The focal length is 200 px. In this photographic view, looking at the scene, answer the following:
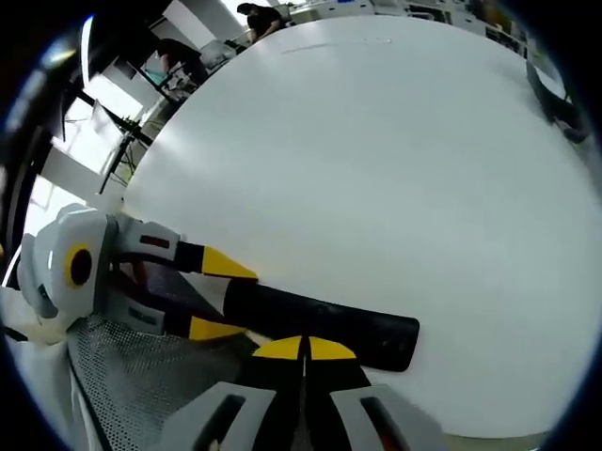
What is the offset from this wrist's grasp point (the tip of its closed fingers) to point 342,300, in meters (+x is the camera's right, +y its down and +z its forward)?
(0.018, -0.013, 0.010)

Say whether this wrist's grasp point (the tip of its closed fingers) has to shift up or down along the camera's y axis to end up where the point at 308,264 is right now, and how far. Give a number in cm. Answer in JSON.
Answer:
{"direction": "up", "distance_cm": 3.7}

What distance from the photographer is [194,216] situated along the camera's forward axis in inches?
9.31

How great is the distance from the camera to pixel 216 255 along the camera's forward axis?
0.457 ft

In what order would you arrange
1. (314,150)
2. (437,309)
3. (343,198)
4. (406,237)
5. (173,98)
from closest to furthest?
(437,309), (406,237), (343,198), (314,150), (173,98)

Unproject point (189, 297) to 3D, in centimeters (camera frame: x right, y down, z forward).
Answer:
(-12.4, 6.1, 18.6)

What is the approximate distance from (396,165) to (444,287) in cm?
10.9

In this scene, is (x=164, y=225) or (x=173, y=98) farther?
(x=173, y=98)

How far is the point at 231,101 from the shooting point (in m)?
0.329

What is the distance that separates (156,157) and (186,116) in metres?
0.154

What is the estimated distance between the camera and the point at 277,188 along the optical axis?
0.633ft

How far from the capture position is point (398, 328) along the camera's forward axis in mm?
107

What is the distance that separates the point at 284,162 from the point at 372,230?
0.396ft

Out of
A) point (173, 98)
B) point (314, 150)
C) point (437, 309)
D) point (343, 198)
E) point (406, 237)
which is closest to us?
point (437, 309)

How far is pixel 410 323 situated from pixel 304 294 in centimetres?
8.2

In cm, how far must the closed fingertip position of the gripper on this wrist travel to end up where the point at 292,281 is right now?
4.3

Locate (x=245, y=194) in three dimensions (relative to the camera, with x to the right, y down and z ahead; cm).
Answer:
(-6.3, -5.1, 20.8)

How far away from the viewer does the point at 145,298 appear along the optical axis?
0.118 meters

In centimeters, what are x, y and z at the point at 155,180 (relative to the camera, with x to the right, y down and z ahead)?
(-34.8, -14.4, 35.9)

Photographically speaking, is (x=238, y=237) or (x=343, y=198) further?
(x=238, y=237)

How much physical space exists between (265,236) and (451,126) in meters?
0.229

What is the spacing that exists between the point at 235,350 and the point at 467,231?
0.704 feet

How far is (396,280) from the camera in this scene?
0.128 metres

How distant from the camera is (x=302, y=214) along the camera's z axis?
0.173m

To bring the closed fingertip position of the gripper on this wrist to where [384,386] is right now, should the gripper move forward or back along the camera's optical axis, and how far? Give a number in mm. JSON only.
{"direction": "back", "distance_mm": 76}

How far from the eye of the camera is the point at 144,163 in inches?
19.02
